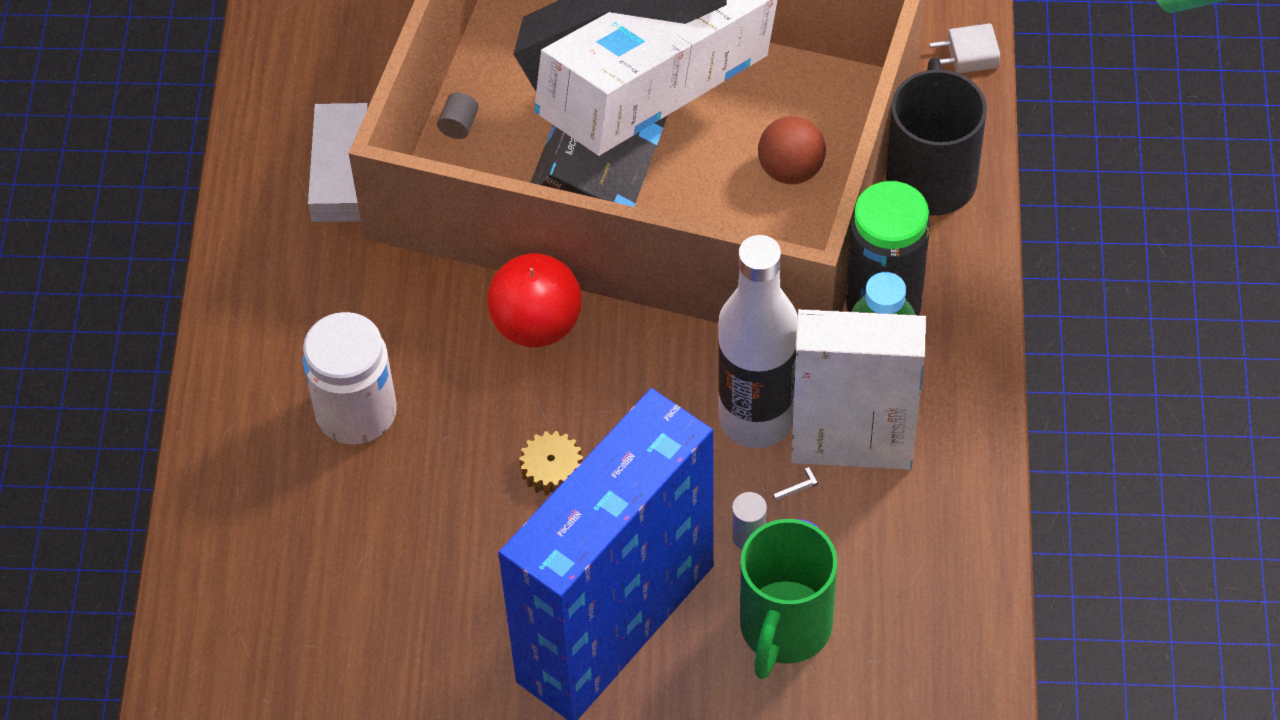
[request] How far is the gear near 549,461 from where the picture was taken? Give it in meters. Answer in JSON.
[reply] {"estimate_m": 2.24}
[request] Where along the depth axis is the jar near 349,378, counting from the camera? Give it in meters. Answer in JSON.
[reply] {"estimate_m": 2.19}
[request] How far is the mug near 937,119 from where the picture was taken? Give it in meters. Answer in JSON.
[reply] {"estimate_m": 2.39}
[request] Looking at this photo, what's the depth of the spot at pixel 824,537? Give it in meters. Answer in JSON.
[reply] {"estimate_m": 2.11}
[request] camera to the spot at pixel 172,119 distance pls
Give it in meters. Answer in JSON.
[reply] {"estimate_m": 3.40}
